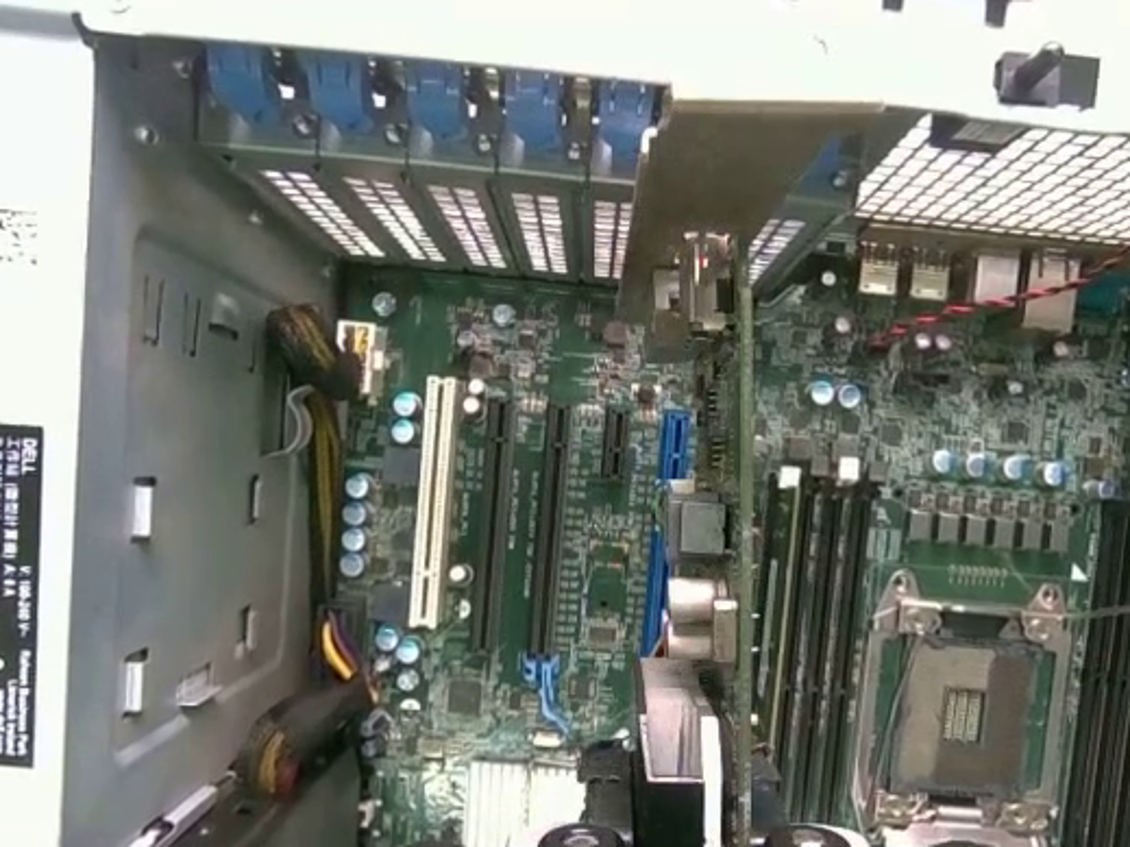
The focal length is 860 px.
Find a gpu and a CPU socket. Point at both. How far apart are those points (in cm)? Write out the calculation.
Gpu: pixel (695, 798), depth ≈ 11.7 cm
CPU socket: pixel (976, 708), depth ≈ 31.6 cm
Gap across the image ≈ 12.4 cm
Depth gap = 31.6 − 11.7 = 19.9 cm
Distance = √(gap across the image² + depth gap²) = √(12.4² + 19.9²) = 23.4 cm
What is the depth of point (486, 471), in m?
0.298
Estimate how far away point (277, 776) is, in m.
0.238
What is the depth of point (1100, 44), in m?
0.157
